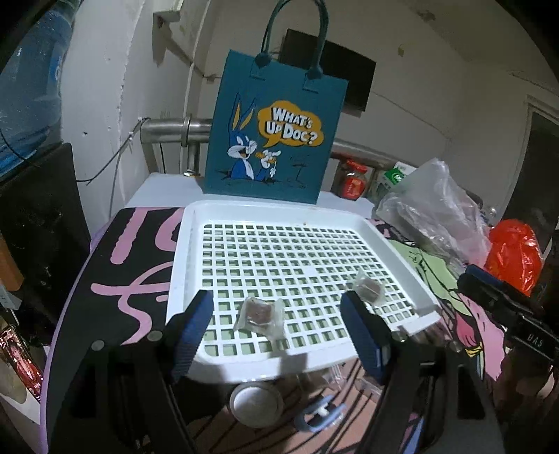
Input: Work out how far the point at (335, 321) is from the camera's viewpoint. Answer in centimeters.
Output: 21.0 centimeters
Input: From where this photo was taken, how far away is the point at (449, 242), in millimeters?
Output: 378 millimeters
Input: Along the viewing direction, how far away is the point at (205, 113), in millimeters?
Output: 1282 millimeters
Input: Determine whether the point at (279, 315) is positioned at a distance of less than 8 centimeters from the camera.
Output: No
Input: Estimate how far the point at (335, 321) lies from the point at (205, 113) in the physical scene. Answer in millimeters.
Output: 1544 millimeters
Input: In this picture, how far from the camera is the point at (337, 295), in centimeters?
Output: 24.3 centimeters
